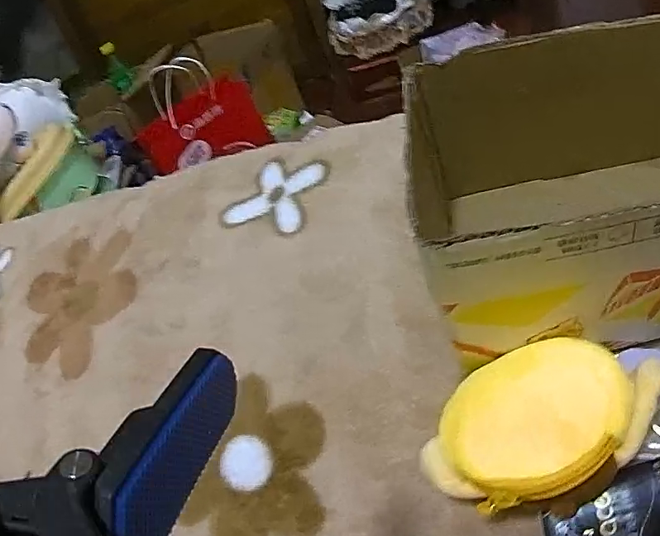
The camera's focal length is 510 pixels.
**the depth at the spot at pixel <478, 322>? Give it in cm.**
21.4 centimetres

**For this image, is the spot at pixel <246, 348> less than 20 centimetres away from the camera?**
no

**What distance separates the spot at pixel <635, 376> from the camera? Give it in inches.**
7.7 inches

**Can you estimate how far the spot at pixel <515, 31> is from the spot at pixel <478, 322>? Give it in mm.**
1315 millimetres

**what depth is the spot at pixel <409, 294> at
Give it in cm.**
31.1 centimetres

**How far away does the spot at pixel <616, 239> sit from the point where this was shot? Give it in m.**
0.169 metres

